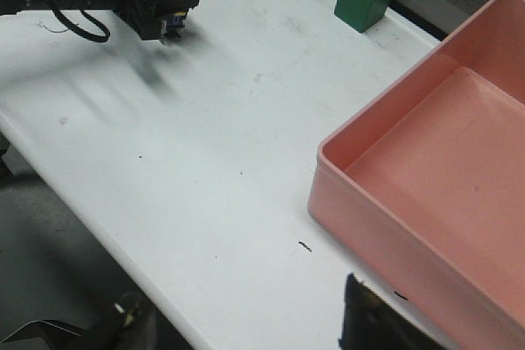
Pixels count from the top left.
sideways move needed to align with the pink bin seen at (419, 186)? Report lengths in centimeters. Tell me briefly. Estimate: 18.5 centimeters right.
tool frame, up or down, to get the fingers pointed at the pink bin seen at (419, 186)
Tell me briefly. The gripper should go down.
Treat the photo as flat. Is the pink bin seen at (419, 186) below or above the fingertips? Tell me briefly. In the photo, the pink bin seen at (419, 186) is above the fingertips.
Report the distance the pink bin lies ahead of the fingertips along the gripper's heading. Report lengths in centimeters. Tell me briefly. About 34.3 centimeters along the axis.
